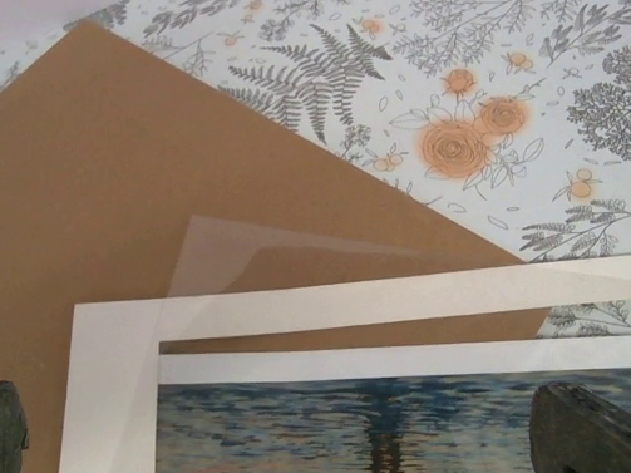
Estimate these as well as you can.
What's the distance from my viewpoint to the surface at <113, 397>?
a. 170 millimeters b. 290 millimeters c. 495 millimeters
b

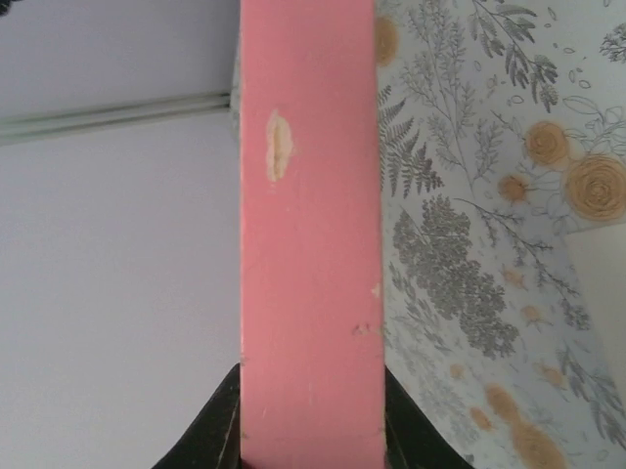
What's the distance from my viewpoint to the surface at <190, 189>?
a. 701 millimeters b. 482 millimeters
a

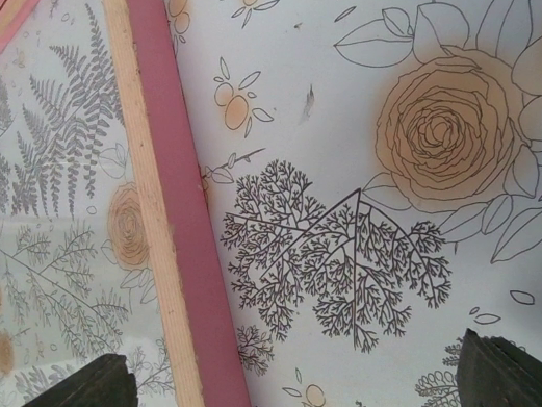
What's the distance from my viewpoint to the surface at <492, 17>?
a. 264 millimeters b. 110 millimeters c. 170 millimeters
b

